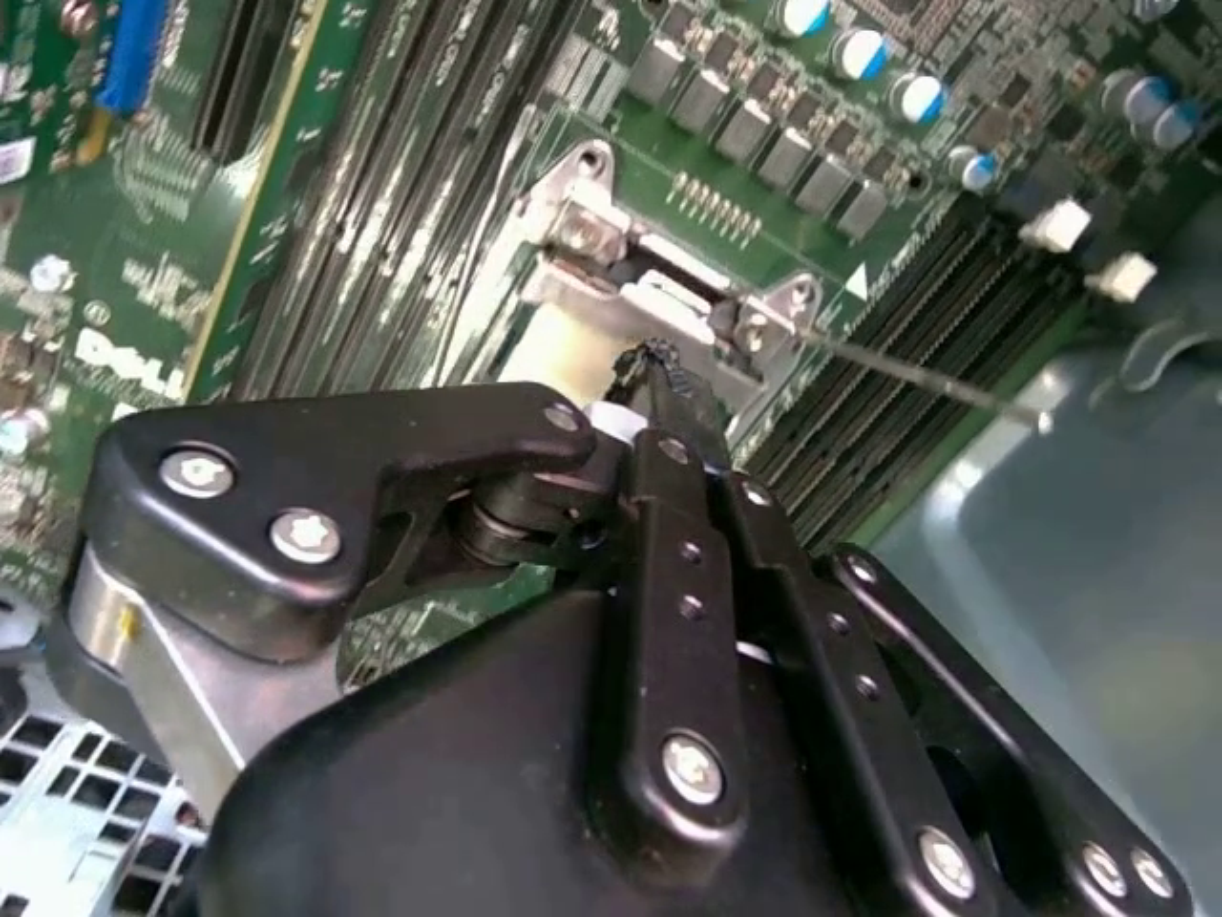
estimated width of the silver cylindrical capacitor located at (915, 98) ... 1.0cm
